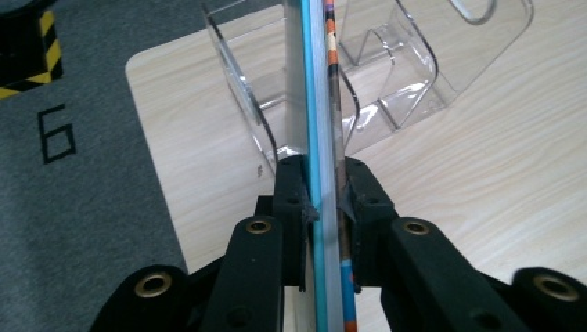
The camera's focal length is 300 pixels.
- what is distance of the spot at (170, 121) to the camera
a: 19 cm
b: 5 cm
c: 37 cm
d: 10 cm
- c
- Which one is farther, camera-wise: the rack seen at (407, 62) or the spot at (133, 263)?
a: the rack seen at (407, 62)
b: the spot at (133, 263)
- b
- Please compare the spot at (413, 58) and the spot at (338, 201) and say which is nearer to the camera.
a: the spot at (413, 58)
b: the spot at (338, 201)
- b
